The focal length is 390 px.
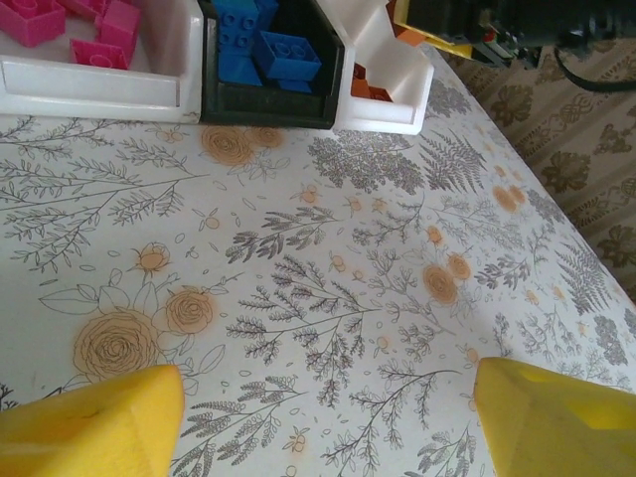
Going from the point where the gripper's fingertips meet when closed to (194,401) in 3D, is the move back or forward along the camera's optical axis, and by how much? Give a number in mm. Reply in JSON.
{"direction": "forward", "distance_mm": 109}

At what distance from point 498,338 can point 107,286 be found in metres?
0.319

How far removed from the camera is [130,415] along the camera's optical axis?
70 mm

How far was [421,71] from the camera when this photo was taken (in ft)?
1.292

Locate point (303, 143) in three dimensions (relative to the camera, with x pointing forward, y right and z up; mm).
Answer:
(354, -16, 87)

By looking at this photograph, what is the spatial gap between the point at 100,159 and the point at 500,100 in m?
0.629

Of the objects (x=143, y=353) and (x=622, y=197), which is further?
(x=622, y=197)

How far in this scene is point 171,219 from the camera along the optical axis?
0.250 m

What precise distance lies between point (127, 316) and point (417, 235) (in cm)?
25.9

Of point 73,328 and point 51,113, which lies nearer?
point 73,328

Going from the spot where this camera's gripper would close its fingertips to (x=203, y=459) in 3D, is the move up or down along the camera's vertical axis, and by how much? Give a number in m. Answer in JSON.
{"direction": "down", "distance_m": 0.076}

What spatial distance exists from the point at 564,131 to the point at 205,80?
1.848 ft

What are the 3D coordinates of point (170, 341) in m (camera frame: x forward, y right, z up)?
(0.213, -0.083, -0.056)

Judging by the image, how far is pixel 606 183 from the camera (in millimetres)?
564

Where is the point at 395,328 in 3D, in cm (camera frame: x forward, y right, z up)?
(29.7, 5.6, -6.8)

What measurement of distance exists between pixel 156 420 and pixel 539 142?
0.692 meters

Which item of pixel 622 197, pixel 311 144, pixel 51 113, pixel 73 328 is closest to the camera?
pixel 73 328

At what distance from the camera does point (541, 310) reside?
0.409 m

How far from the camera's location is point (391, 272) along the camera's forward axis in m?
0.326

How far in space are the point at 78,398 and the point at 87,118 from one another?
0.240 meters

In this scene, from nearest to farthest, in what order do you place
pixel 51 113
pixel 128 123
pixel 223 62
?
pixel 51 113
pixel 128 123
pixel 223 62

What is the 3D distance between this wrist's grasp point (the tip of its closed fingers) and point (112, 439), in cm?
4.7

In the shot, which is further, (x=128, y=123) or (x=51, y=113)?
(x=128, y=123)

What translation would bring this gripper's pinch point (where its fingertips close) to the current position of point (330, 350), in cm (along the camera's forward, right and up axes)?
(16.6, 0.4, -4.0)

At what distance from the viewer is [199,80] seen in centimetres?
25.6

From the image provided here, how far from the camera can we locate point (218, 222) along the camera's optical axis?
0.874 ft

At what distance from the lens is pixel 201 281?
0.239 metres
